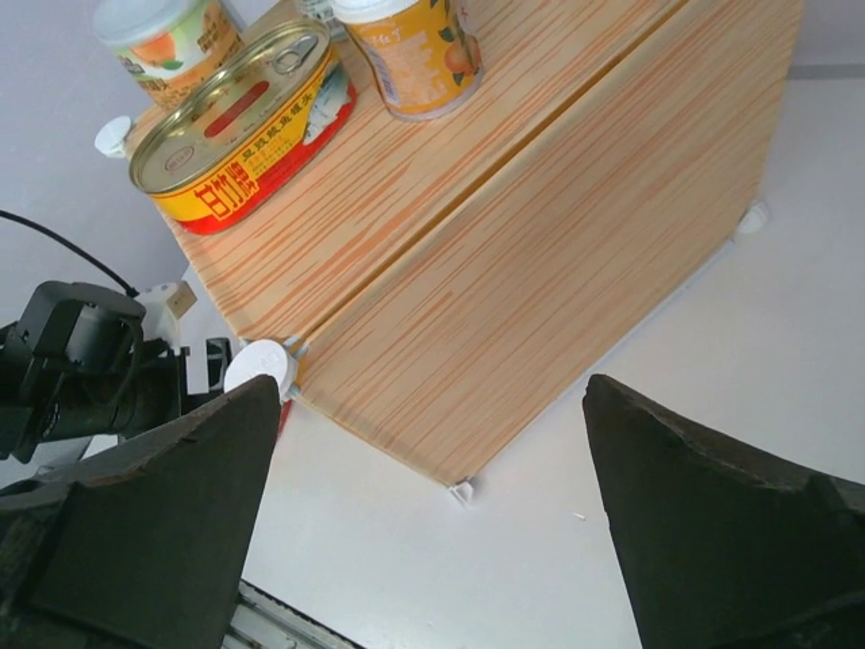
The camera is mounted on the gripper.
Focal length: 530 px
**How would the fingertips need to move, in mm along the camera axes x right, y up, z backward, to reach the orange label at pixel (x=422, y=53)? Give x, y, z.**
(-6, 158, -124)

